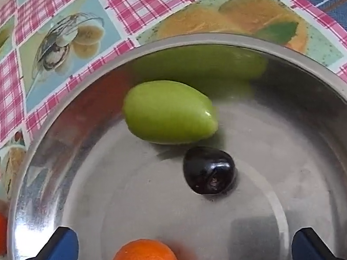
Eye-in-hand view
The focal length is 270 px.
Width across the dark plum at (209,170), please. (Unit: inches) 1.1
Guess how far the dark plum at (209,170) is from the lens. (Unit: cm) 13.0
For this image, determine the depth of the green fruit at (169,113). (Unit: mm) 138
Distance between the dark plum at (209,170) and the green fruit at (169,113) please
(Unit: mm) 36
